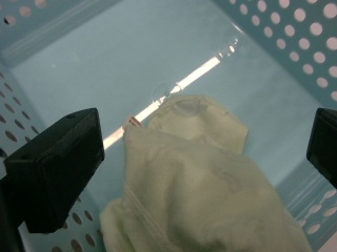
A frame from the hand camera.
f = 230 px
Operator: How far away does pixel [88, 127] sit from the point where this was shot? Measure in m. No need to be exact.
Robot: Approximately 0.09 m
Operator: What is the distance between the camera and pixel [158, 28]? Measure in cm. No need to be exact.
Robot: Approximately 22 cm
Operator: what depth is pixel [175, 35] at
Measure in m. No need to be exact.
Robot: Approximately 0.21 m
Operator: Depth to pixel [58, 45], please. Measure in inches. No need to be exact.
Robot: Approximately 9 in
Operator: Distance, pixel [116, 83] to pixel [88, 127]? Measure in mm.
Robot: Approximately 127 mm
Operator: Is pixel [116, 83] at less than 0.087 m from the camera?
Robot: No
